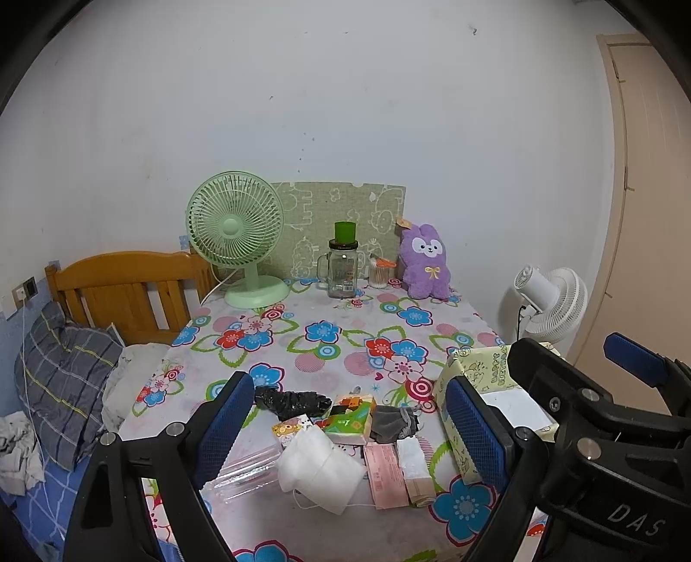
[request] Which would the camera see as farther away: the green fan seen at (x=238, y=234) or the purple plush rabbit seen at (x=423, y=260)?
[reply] the purple plush rabbit
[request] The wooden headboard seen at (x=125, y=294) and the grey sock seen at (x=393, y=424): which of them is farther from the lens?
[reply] the wooden headboard
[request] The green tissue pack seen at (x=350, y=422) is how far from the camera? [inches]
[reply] 12.0 inches
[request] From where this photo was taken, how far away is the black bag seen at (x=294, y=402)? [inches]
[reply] 13.2 inches
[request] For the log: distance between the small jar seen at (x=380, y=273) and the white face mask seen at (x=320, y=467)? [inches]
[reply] 22.0 inches
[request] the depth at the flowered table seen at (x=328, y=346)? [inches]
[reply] 19.5 inches
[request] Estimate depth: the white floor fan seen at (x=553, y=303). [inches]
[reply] 27.1 inches
